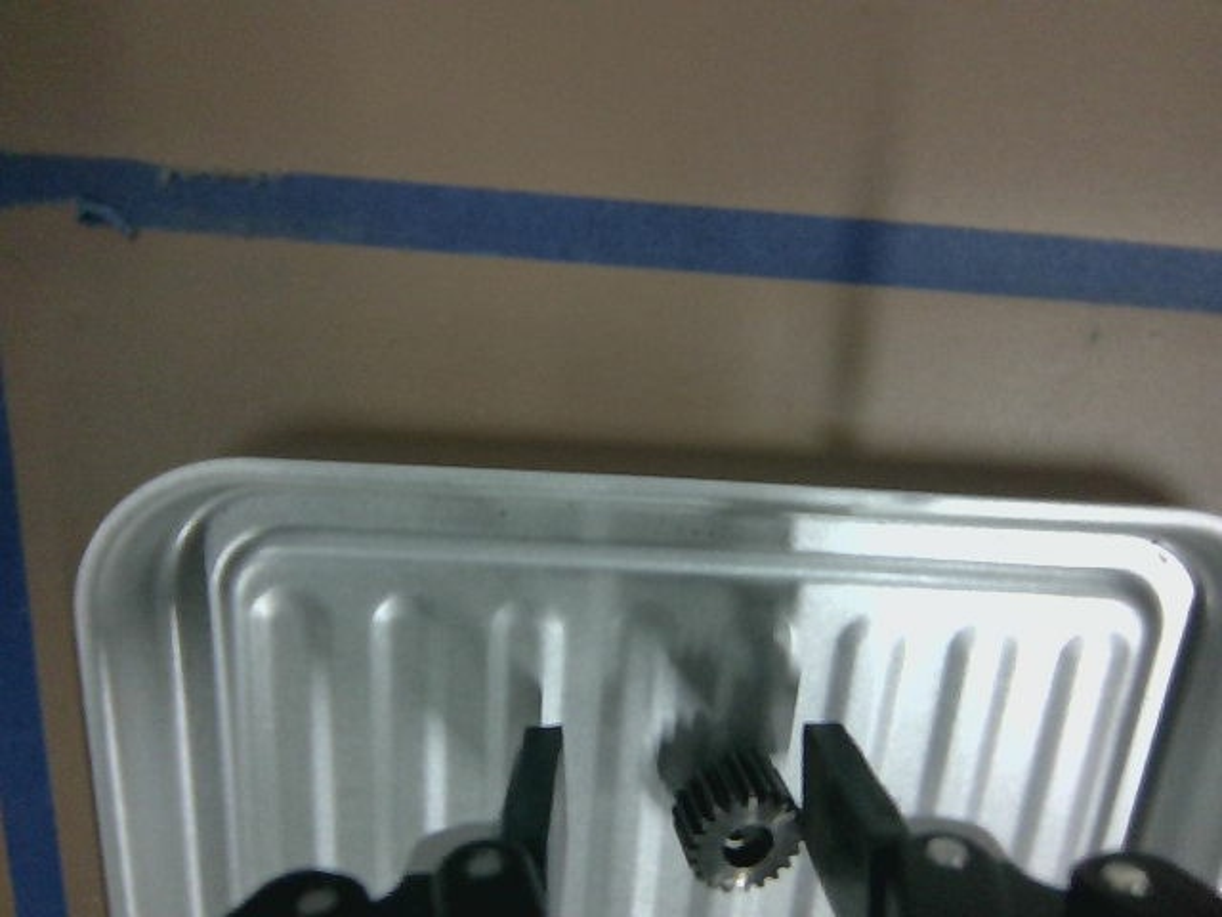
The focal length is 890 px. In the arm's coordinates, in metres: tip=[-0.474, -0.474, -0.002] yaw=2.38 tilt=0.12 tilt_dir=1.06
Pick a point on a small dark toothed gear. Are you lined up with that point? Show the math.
Small dark toothed gear: pixel (736, 812)
Where the gripper would land: (680, 778)
Error right in the image ≈ 0.009 m
Error up in the image ≈ 0.001 m
Image right, in the arm's axes = (cos(yaw), sin(yaw)) = (cos(2.38), sin(2.38)) = (-0.724, 0.690)
Image up, in the arm's axes = (-sin(yaw), cos(yaw)) = (-0.690, -0.724)
Move = error right * image right + error up * image up = 0.009 * (-0.724, 0.690) + 0.001 * (-0.690, -0.724) = (-0.007, 0.005) m
Target = tip + move = (-0.474, -0.474) + (-0.007, 0.005) = (-0.481, -0.469) m
Length of the move = sqrt((-0.007)^2 + 0.005^2) = 0.009 m
Lined up (within 0.02 m)? 0.009 < 0.02, so yes
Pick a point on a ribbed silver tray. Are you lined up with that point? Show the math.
Ribbed silver tray: pixel (325, 648)
Where the gripper would land: (680, 778)
Error right in the image ≈ -0.061 m
Error up in the image ≈ 0.028 m
Image right, in the arm's axes = (cos(yaw), sin(yaw)) = (cos(2.38), sin(2.38)) = (-0.724, 0.690)
Image up, in the arm's axes = (-sin(yaw), cos(yaw)) = (-0.690, -0.724)
Move = error right * image right + error up * image up = -0.061 * (-0.724, 0.690) + 0.028 * (-0.690, -0.724) = (0.025, -0.062) m
Target = tip + move = (-0.474, -0.474) + (0.025, -0.062) = (-0.449, -0.536) m
Length of the move = sqrt(0.025^2 + (-0.062)^2) = 0.067 m
Lined up (within 0.02 m)? 0.067 >= 0.02, so no
